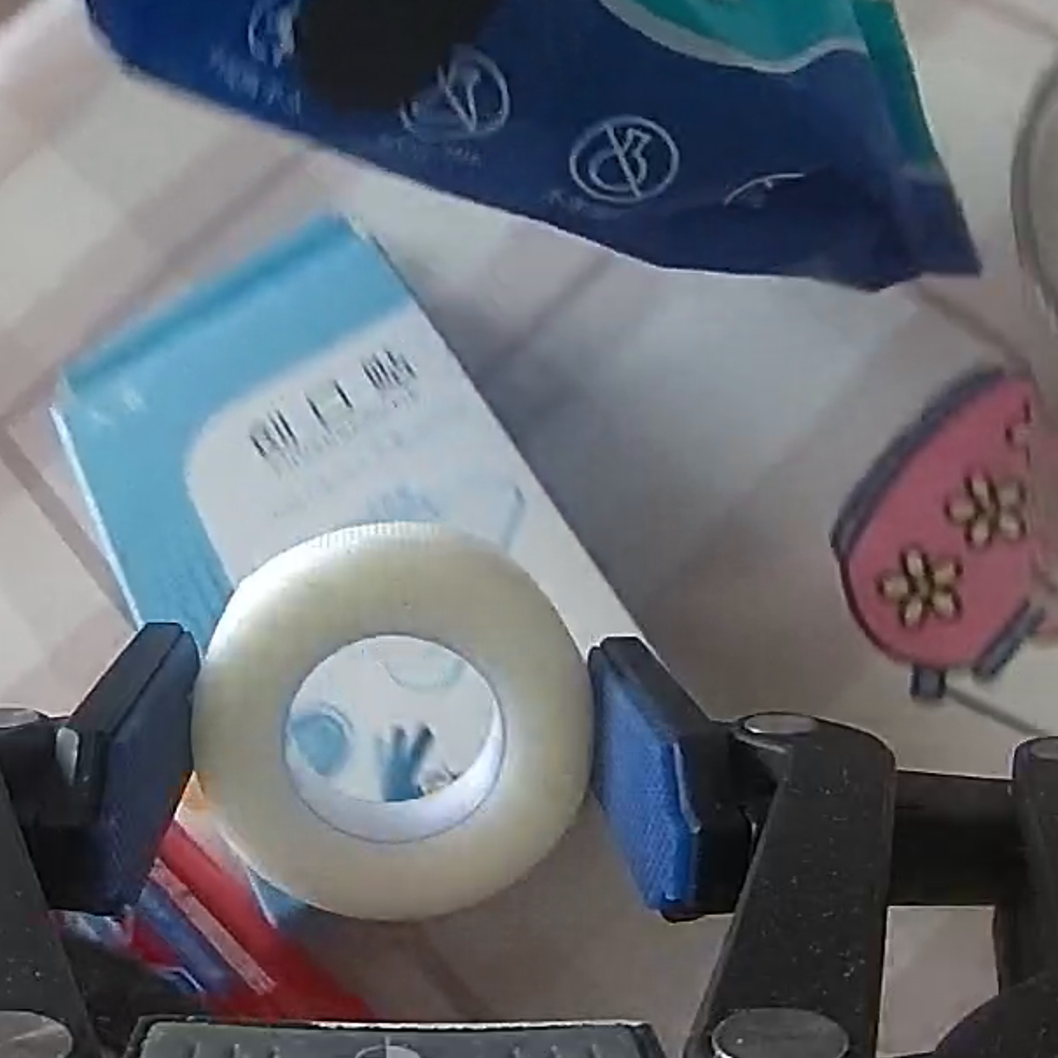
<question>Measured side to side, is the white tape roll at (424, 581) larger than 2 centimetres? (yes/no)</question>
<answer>yes</answer>
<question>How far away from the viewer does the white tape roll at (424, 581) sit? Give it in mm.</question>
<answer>The white tape roll at (424, 581) sits about 127 millimetres away.</answer>
